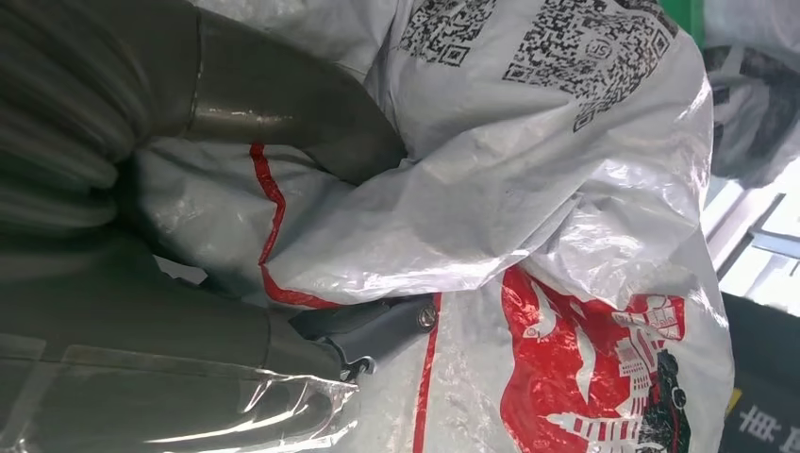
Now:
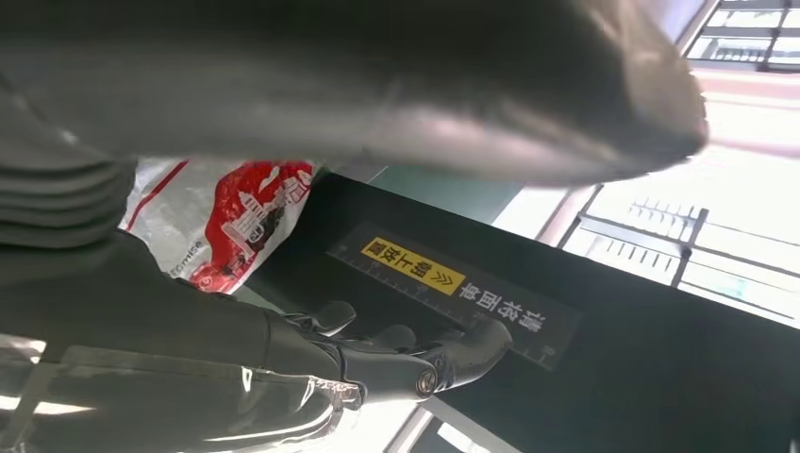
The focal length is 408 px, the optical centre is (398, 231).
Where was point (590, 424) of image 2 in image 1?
out of view
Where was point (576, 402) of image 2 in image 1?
out of view
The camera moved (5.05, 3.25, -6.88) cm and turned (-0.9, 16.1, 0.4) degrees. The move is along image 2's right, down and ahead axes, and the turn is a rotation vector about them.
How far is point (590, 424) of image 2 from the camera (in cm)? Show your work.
In image 1: out of view, so can't triangulate
Depth by eye ~ 16.3 cm
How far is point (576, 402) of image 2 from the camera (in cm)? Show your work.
In image 1: out of view, so can't triangulate
Depth by eye ~ 16.9 cm
